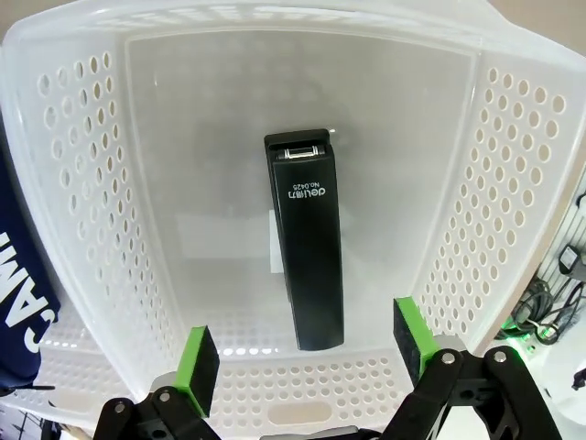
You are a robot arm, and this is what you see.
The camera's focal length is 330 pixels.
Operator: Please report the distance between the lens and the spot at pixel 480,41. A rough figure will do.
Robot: 13 centimeters
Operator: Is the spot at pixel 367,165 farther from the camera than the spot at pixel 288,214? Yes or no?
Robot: yes
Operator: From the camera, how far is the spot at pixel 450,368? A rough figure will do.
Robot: 9 centimeters
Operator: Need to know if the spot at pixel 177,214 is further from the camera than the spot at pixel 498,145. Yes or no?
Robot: yes
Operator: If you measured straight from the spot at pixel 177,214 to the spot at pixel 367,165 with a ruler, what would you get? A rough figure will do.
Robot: 11 centimeters
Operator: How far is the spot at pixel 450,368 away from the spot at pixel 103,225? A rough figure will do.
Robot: 15 centimeters
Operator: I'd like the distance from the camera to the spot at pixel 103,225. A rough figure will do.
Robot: 14 centimeters
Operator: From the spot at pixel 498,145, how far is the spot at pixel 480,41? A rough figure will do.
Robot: 6 centimeters
